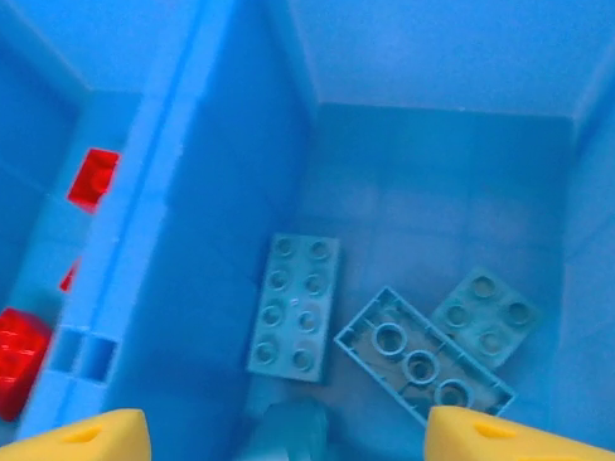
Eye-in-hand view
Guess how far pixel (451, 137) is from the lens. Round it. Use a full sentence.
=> The distance between the lens and pixel (451, 137) is 25 cm.
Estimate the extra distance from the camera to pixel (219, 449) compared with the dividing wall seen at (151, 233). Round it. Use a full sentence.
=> The difference in camera distance, pixel (219, 449) minus the dividing wall seen at (151, 233), is 6 cm.
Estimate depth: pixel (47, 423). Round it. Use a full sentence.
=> Pixel (47, 423) is at a depth of 12 cm.
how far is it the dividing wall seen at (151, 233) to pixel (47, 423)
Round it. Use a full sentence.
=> The segment joining the dividing wall seen at (151, 233) and pixel (47, 423) has a length of 6 cm.
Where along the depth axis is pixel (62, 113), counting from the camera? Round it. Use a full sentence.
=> Relative to the camera, pixel (62, 113) sits at a depth of 29 cm.
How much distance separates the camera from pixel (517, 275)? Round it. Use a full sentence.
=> Along the camera's viewing axis, pixel (517, 275) is 22 cm out.
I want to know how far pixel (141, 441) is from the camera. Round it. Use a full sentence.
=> Pixel (141, 441) sits 9 cm from the camera.
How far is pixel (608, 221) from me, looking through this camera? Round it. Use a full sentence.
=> The distance between the lens and pixel (608, 221) is 18 cm.
